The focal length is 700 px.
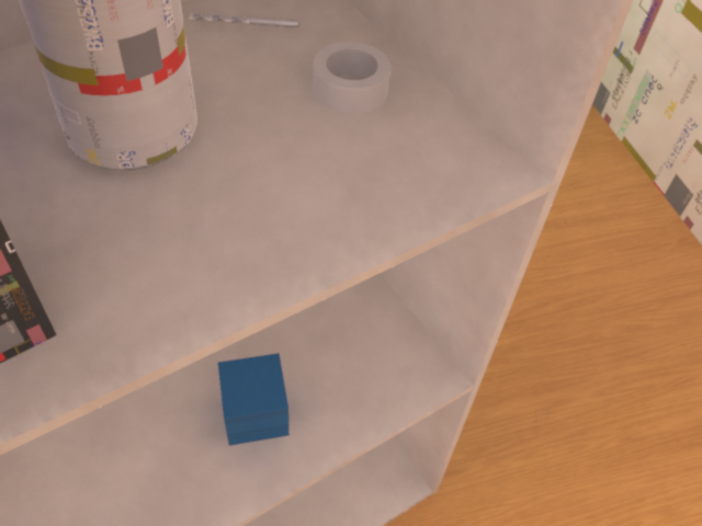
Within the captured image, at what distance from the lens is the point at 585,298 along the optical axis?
94.9 centimetres

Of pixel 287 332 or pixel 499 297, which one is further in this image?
pixel 287 332

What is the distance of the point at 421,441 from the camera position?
2.383 feet

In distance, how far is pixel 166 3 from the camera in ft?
1.082

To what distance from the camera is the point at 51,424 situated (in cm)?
29.3

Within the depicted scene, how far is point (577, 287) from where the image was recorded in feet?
3.150

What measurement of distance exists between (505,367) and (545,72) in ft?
1.842

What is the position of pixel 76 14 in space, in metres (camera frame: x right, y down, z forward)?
(-0.121, -0.109, 0.309)

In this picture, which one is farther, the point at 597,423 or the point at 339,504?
the point at 597,423

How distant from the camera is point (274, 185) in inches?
15.14

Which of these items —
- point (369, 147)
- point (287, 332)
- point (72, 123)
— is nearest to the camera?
point (72, 123)

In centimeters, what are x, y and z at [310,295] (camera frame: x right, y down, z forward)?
(-1.9, 1.6, 33.9)

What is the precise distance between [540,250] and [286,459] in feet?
1.942

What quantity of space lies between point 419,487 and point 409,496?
0.016 m

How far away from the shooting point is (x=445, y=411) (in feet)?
2.119

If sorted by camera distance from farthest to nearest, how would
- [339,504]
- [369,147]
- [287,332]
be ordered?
1. [339,504]
2. [287,332]
3. [369,147]

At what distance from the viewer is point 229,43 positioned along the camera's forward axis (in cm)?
46.7

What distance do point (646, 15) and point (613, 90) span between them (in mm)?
138

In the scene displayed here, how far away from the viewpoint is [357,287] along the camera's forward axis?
2.088ft

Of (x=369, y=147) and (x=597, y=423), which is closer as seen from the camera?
(x=369, y=147)

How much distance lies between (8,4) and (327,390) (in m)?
0.353

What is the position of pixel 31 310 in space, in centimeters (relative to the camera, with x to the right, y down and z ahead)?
(-13.5, 2.0, 29.6)

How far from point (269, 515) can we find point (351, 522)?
0.283 ft
